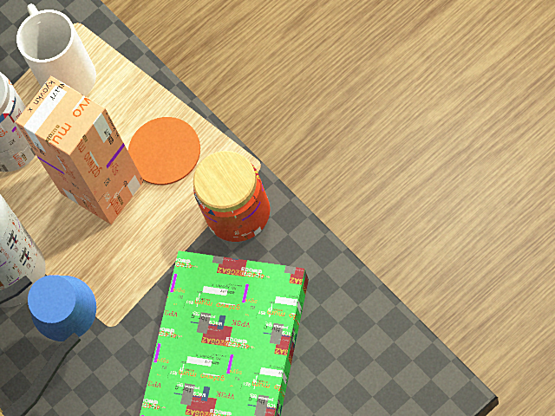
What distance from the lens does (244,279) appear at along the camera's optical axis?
205.0 centimetres

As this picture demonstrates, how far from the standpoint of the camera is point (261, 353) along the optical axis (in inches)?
79.30

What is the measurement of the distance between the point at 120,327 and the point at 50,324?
159 mm

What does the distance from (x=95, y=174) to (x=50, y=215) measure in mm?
143

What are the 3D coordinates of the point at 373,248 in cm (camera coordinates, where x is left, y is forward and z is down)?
(-16.0, 308.9, 6.7)

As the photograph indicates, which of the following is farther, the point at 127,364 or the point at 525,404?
the point at 525,404

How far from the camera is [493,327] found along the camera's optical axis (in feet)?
9.863

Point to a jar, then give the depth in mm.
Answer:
[231,196], 2019 mm

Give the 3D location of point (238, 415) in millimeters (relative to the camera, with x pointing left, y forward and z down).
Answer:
(42, 1991, 224)

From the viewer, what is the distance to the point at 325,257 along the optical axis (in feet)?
6.838

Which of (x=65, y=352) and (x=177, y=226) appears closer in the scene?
(x=65, y=352)

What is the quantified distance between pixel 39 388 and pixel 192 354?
0.176m

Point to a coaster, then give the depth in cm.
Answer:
[165, 150], 216.0 cm

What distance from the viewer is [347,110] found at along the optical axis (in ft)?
10.479

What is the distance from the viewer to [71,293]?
193.9 centimetres

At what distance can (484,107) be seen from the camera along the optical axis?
315.9cm

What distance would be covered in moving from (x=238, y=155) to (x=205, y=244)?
0.430 feet

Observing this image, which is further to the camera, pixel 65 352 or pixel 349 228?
pixel 349 228

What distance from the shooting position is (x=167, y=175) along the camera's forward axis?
2.147m
